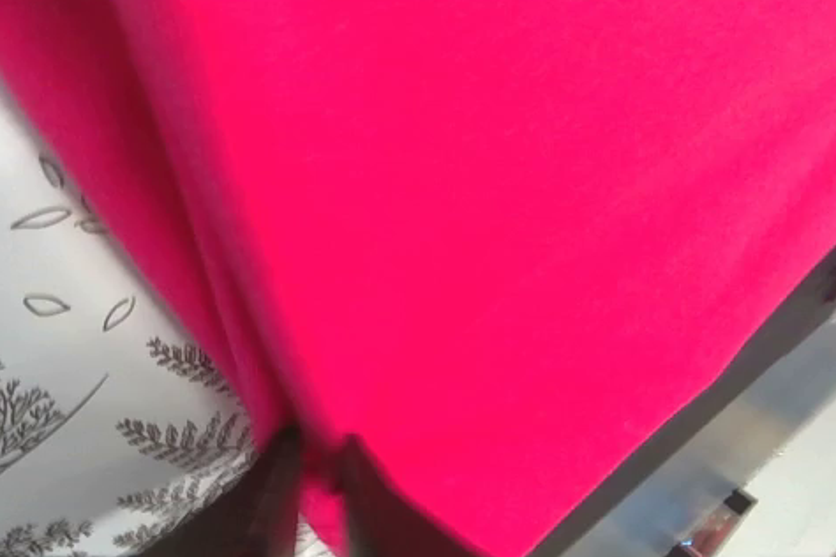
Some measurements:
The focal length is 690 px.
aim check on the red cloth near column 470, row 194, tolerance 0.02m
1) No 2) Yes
1) No
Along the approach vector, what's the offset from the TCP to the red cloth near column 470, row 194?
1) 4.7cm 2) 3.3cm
2) 3.3cm
